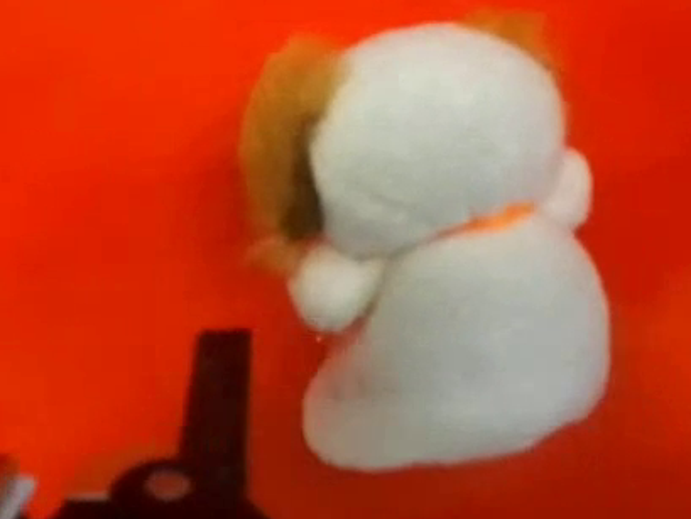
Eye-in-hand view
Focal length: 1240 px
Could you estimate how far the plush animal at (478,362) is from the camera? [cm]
17.3cm.

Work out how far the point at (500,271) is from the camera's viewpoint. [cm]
17.0cm.

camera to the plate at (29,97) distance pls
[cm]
19.4cm.

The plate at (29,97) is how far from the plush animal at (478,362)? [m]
0.082m.

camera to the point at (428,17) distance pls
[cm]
19.0cm.

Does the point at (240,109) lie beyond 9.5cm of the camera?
Yep.

